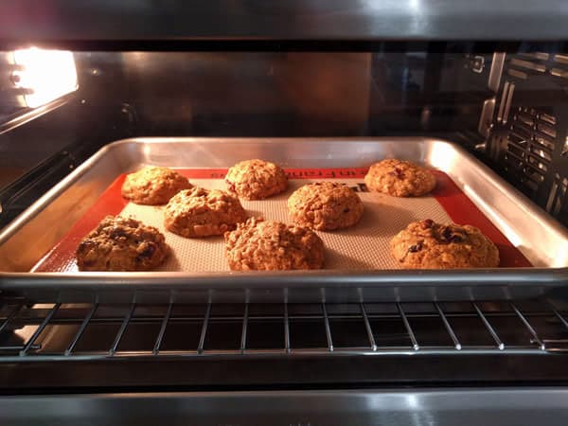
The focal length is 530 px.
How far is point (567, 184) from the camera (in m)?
0.32
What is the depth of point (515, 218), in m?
0.35
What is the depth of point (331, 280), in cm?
25.8
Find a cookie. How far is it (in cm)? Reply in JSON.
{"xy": [443, 247], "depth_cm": 30.9}
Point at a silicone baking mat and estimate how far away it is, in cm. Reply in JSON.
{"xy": [339, 244], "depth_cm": 34.6}
